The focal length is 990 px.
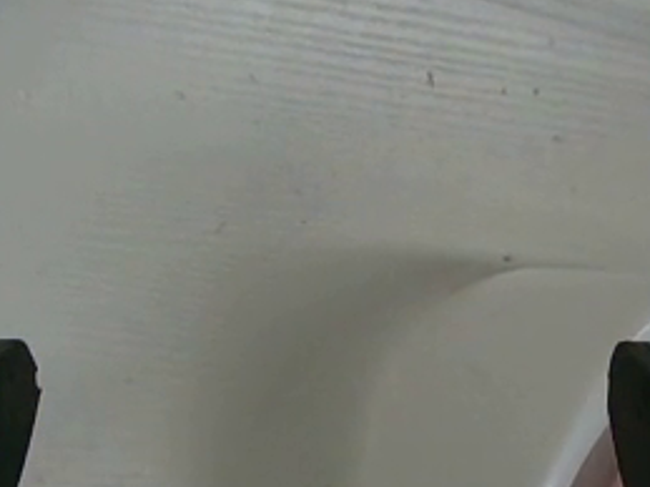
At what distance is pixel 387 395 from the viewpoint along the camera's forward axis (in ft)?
1.148

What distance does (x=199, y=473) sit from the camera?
1.092ft

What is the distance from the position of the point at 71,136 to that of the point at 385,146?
105mm

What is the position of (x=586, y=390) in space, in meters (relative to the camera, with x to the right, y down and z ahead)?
(0.057, 0.032, 0.212)

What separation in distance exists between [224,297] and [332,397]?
2.11 inches

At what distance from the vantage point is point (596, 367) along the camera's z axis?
213 millimetres

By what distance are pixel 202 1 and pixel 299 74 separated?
0.130ft

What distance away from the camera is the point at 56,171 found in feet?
1.014

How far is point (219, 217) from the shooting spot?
0.327 metres

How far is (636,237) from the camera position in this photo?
14.93 inches

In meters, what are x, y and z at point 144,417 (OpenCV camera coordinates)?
(-0.059, 0.057, 0.325)

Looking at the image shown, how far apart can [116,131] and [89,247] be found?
0.123ft

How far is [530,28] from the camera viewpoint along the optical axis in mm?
356

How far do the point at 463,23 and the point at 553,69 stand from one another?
0.040 m

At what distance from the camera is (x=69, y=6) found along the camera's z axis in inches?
12.03

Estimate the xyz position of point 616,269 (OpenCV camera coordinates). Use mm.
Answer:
(114, 10, 378)

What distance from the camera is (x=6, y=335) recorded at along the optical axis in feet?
1.015

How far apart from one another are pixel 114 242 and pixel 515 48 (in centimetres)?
15.8
